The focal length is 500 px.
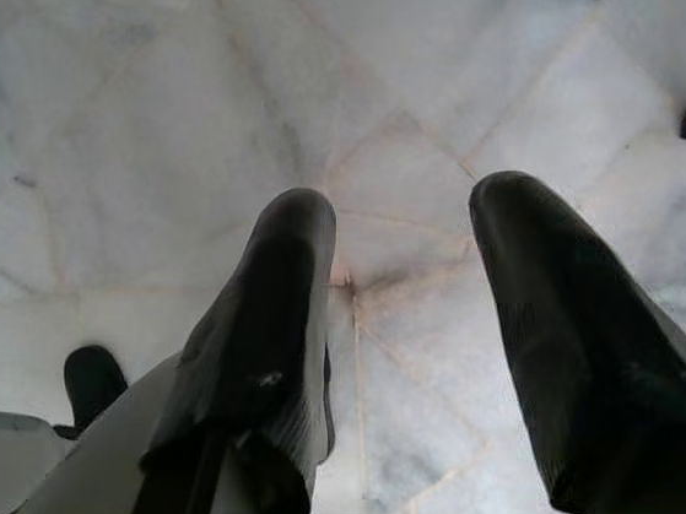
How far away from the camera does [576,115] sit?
0.62 meters

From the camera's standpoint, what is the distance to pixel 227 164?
2.068 ft

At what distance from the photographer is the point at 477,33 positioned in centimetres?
62.7

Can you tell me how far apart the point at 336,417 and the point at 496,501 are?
0.22 metres

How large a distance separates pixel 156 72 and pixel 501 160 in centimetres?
45.8

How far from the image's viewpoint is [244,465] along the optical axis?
0.06 meters

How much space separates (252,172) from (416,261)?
0.24m

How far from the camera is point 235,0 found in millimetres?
637

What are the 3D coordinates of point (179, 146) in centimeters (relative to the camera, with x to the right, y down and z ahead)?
(-21.0, -14.2, 63.2)

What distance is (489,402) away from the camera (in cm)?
62.4

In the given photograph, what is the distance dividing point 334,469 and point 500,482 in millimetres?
205

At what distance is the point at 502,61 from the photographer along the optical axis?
24.63 inches

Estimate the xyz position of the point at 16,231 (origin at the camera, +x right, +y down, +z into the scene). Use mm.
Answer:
(-423, -33, 637)

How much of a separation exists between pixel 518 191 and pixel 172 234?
1.943 feet

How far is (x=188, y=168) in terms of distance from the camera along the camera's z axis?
24.84 inches

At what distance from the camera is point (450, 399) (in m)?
0.62

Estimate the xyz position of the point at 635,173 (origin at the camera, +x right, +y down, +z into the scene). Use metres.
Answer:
(0.366, -0.105, 0.620)

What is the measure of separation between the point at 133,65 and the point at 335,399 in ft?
1.65
